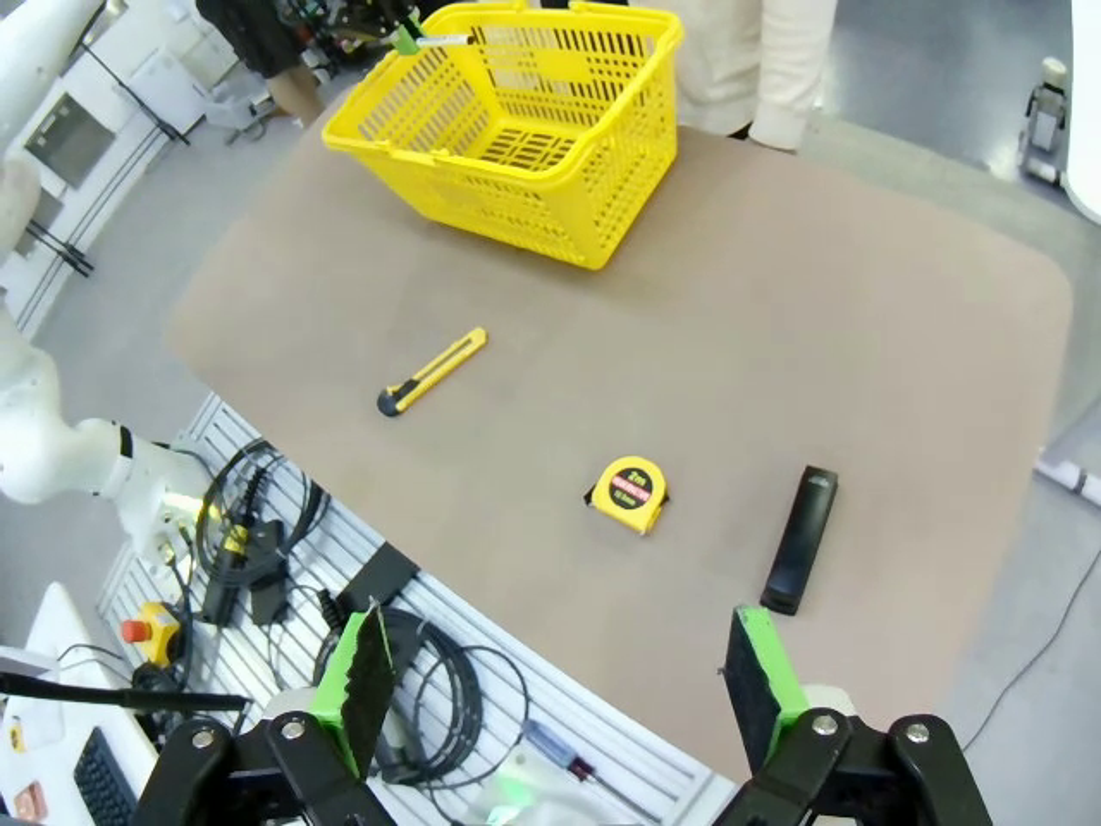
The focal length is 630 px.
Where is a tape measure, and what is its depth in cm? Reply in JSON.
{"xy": [632, 491], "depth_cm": 53.4}
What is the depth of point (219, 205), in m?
2.689
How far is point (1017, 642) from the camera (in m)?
1.072
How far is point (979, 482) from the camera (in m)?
0.454
